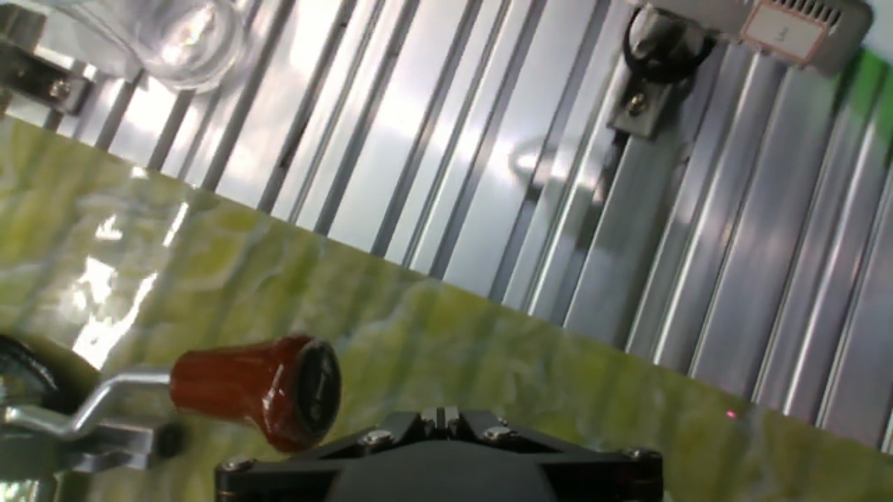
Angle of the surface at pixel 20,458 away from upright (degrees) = 34
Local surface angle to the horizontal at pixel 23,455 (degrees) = 56
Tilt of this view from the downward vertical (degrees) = 9
